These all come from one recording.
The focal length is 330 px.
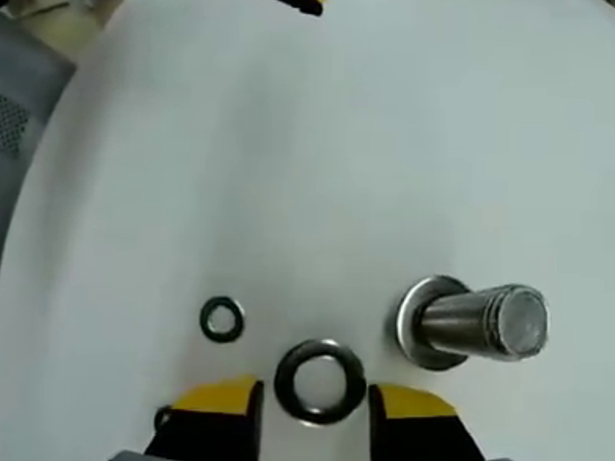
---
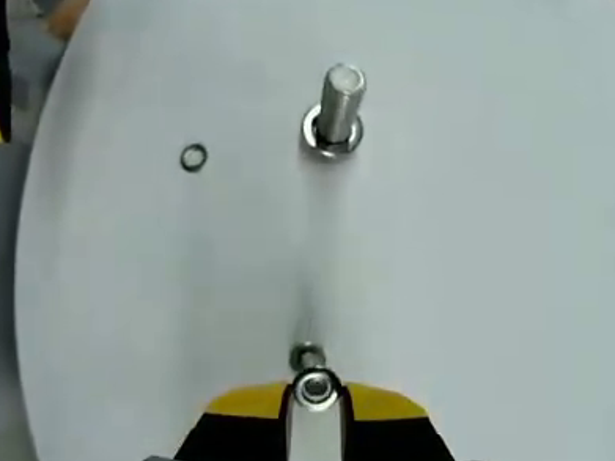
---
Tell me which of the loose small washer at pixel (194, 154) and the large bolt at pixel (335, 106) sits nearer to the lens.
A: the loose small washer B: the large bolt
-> B: the large bolt
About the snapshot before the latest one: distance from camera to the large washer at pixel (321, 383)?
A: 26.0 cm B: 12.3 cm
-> B: 12.3 cm
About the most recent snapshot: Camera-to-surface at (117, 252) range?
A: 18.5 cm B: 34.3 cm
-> A: 18.5 cm
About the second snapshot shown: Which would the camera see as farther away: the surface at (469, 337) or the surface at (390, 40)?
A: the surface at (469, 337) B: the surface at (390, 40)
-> B: the surface at (390, 40)
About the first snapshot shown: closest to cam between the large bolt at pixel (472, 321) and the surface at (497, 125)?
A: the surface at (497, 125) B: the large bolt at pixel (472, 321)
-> B: the large bolt at pixel (472, 321)
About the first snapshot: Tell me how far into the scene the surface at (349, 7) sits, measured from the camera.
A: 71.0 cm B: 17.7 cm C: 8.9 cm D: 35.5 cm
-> B: 17.7 cm
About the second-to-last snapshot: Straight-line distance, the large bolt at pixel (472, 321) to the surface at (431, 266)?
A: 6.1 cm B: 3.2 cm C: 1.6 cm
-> A: 6.1 cm
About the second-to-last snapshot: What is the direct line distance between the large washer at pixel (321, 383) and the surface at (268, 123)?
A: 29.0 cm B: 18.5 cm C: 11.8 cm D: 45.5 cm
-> C: 11.8 cm
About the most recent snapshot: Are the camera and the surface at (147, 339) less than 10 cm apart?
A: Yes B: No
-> B: No
